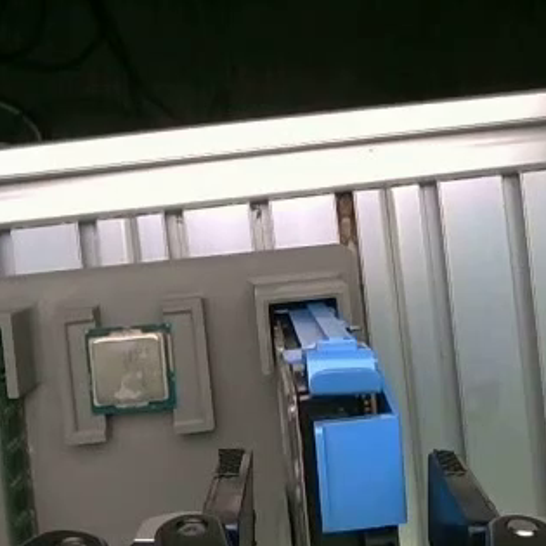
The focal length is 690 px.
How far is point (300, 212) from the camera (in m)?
0.321
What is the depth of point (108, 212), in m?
0.317
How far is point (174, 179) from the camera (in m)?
0.319
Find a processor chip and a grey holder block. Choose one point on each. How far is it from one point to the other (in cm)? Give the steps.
Processor chip: at (130, 359), depth ~ 29.6 cm
Grey holder block: at (184, 316), depth ~ 30.2 cm
Offset in the image plane ~ 2.9 cm
Depth offset = 30.2 - 29.6 = 0.6 cm
Distance = sqrt(offset in the image plane**2 + depth offset**2) = sqrt(2.9**2 + 0.6**2) = 3.0 cm
